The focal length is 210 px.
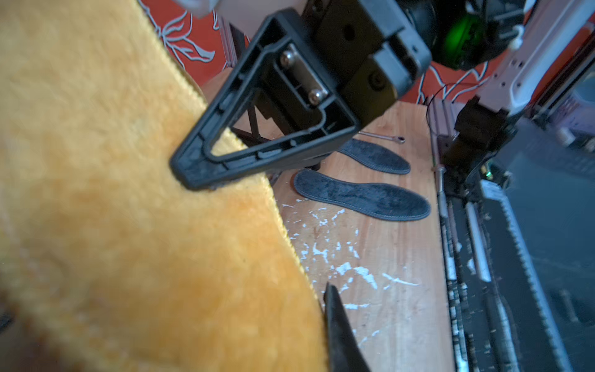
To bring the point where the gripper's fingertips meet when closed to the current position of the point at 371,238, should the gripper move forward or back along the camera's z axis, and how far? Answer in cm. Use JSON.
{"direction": "forward", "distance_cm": 25.8}

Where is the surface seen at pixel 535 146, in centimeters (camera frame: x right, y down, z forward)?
(59.2, -7.8, 52.6)

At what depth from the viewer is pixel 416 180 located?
1.450 ft

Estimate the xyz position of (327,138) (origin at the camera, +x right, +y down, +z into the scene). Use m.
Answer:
(0.014, -0.020, 0.108)

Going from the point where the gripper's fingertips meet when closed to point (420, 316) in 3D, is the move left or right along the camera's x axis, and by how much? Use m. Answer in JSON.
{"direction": "right", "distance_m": 0.160}

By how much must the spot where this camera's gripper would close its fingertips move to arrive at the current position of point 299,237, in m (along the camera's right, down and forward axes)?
(-0.003, 0.041, 0.255)

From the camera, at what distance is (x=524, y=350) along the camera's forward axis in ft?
0.854

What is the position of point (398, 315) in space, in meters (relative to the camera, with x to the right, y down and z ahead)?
(0.132, 0.171, 0.281)

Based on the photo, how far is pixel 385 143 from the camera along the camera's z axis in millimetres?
521

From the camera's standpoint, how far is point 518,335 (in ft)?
0.887

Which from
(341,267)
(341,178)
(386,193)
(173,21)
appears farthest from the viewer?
(173,21)

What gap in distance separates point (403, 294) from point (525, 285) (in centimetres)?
18.8

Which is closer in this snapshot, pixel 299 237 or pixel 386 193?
pixel 299 237

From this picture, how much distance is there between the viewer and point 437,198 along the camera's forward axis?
416 millimetres

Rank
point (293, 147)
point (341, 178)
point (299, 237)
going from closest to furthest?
point (293, 147)
point (299, 237)
point (341, 178)

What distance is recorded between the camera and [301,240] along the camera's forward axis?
1.137ft

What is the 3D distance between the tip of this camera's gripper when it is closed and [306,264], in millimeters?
238

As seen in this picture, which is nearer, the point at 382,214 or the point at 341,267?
the point at 341,267

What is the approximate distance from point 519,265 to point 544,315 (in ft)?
0.215

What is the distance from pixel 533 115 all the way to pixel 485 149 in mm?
405

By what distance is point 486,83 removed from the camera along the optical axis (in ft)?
1.165

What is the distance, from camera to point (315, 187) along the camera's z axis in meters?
0.412

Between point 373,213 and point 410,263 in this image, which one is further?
point 373,213

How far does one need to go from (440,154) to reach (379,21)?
490 millimetres

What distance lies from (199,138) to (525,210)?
0.568 m

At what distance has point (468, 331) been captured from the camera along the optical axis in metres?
0.273

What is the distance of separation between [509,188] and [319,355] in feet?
1.855
